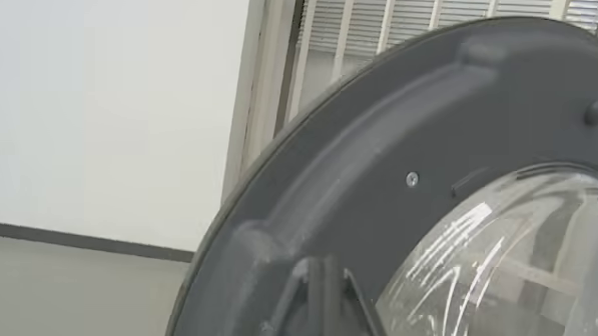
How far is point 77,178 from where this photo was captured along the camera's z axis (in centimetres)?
140.5

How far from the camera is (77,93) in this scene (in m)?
1.36

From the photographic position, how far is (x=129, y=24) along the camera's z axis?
4.321ft

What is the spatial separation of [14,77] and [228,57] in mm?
584

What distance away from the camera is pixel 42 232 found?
4.760 ft

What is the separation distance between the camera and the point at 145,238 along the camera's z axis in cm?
141.3

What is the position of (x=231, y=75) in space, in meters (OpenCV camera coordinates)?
(-0.175, -0.245, 1.323)

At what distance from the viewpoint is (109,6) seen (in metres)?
1.31

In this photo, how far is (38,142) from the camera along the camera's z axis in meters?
1.40

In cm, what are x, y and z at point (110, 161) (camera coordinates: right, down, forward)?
(-51.4, -1.6, 138.5)

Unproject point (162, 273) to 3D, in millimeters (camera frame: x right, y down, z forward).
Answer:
(-373, 294, 1371)

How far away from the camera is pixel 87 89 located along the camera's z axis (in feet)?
4.45

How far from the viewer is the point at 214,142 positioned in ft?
4.44
